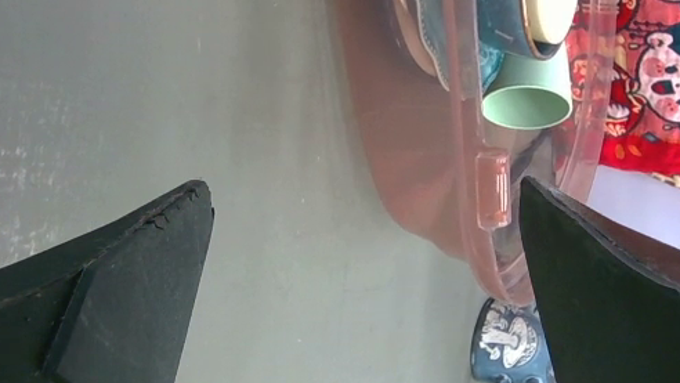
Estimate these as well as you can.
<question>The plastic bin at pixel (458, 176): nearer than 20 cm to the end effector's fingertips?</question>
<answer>yes</answer>
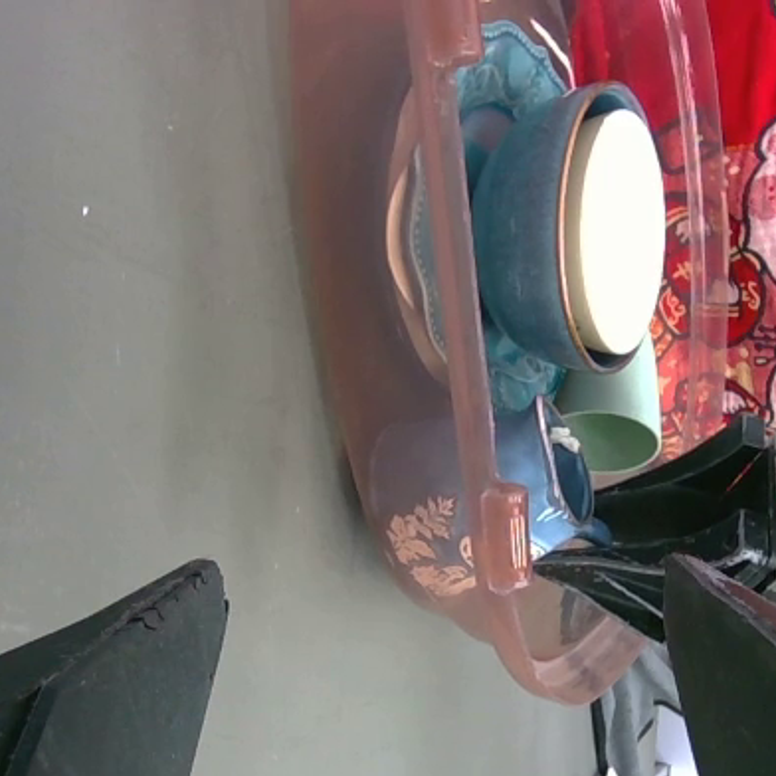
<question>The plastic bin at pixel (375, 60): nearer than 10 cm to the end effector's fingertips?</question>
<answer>no</answer>
